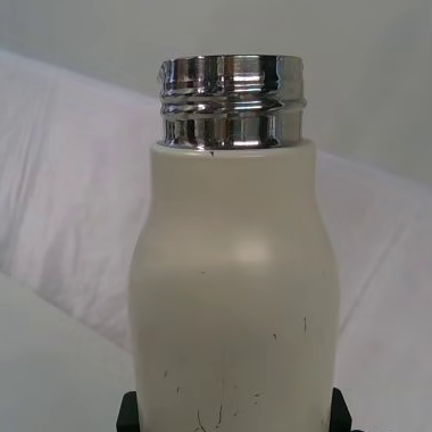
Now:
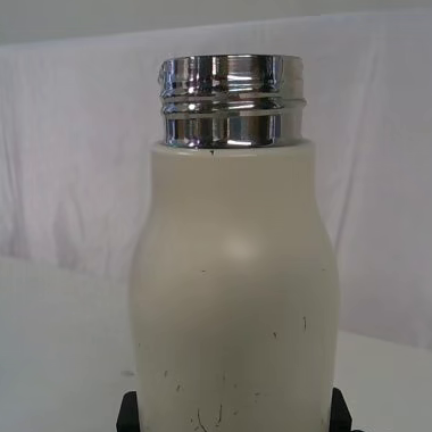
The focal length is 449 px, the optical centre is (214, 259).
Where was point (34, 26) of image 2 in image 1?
[85, 42]
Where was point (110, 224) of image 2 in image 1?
[106, 270]
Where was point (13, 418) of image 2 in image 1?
out of view
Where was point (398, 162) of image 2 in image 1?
[395, 319]
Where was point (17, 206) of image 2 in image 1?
[17, 218]
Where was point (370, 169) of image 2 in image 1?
[368, 316]
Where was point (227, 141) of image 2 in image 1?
moved
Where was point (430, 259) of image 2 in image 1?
[397, 413]
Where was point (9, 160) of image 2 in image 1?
[25, 173]
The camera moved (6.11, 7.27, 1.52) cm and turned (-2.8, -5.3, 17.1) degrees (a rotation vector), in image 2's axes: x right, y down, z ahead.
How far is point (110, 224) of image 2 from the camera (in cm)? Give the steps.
Match in image 1: (106, 270)
Lens distortion: small
With the camera's turn undone = (106, 270) rotated by (2.8, 5.3, -17.1) degrees = (153, 273)
Shift in y = 273 - 224 = 49 px
Pixels from centre = 273 - 259 = 14 px
Depth = (focal length * move down - pixels from centre * move ahead) / shift = (449 * 7.27 - 14 * 1.52) / 49 = (3264.23 - 21.28) / 49 = 3242.95 / 49 = 66.2 cm
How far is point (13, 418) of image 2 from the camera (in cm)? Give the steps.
Match in image 1: out of view, so can't triangulate
Depth: about 33.0 cm
